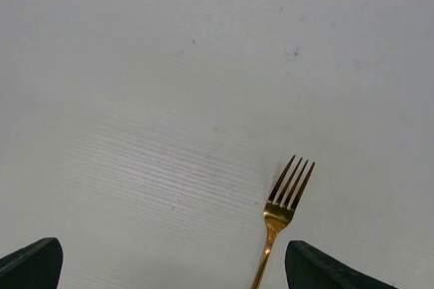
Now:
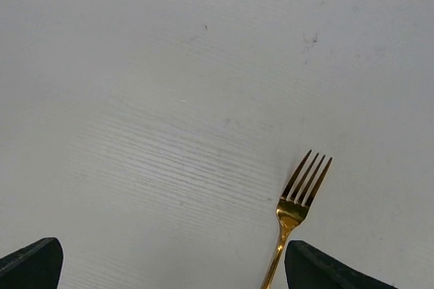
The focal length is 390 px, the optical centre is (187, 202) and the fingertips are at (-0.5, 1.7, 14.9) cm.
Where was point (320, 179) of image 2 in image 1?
[304, 182]
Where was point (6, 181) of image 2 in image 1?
[1, 188]
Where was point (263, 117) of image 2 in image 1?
[249, 125]
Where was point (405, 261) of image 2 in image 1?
[387, 261]
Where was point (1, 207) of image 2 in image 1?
out of view
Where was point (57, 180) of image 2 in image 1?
[50, 187]
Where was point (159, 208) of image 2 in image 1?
[150, 213]
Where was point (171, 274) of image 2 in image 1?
[163, 277]
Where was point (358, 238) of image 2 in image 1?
[341, 239]
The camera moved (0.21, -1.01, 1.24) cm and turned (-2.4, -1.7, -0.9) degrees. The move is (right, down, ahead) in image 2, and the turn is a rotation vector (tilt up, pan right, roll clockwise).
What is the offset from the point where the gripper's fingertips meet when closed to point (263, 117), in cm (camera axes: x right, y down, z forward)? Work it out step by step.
Match in image 1: (249, 125)
Lens distortion: small
Without the rotation = (249, 125) rotated by (2.4, 1.7, 0.9) degrees = (263, 109)
Parallax in y = 109 − 117 = -8 px, too small to triangulate
Depth by eye ≈ 33.4 cm
Right of the camera = (x − centre x) × depth ÷ focal length = (263 − 187) × 33.4 ÷ 390 = 6.5 cm
Down from the camera = (y − centre y) × depth ÷ focal length = (117 − 202) × 33.4 ÷ 390 = -7.3 cm
From the fingertips = (right, down, depth) − fingertips = (6.5, -7.3, 33.4) − (-0.5, 1.7, 14.9) = (7.0, -9.0, 18.5) cm
Between the fingers? no
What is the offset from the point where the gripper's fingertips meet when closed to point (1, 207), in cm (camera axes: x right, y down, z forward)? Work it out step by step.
Match in image 1: out of view, so can't triangulate
Depth by eye ≈ 32.5 cm
Right of the camera ≈ -15.7 cm
Down from the camera ≈ 0.3 cm
From the fingertips = (right, down, depth) − fingertips = (-15.7, 0.3, 32.5) − (-0.5, 1.7, 14.9) = (-15.2, -1.4, 17.6) cm
Between the fingers? no
